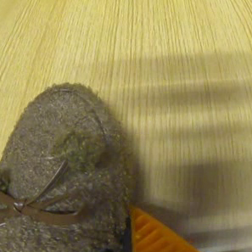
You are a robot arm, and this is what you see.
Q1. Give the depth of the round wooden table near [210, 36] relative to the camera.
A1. 24.5 centimetres

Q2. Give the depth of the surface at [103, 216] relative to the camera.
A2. 12.0 centimetres

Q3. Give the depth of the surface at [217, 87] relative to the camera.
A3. 22.2 centimetres

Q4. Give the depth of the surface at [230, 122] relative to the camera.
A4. 20.7 centimetres

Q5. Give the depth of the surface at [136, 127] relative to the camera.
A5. 22.1 centimetres

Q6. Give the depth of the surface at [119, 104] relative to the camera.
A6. 23.3 centimetres

